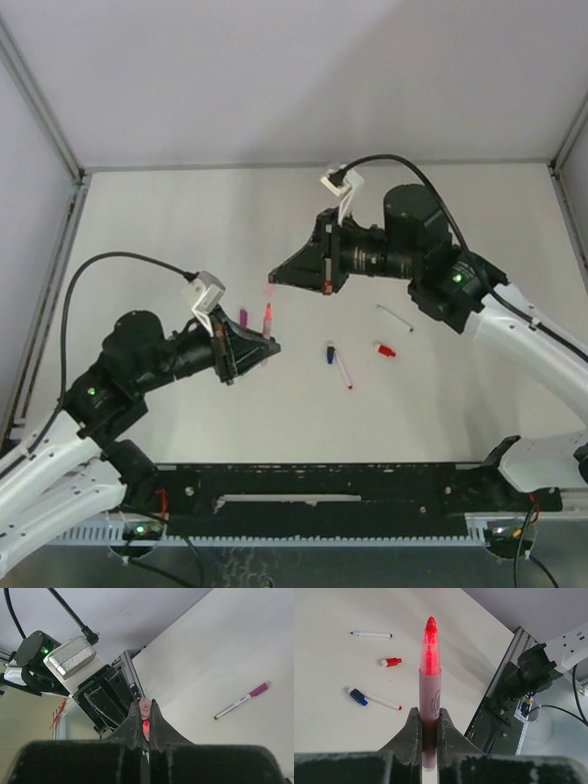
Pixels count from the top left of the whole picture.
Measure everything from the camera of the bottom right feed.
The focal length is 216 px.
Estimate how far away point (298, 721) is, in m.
0.322
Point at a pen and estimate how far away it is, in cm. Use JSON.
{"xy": [430, 674], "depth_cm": 10.0}
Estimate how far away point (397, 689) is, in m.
0.425
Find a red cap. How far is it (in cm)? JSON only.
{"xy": [391, 662], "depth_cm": 43.6}
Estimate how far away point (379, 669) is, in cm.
42.7
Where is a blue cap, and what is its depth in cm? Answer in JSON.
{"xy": [359, 698], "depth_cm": 37.1}
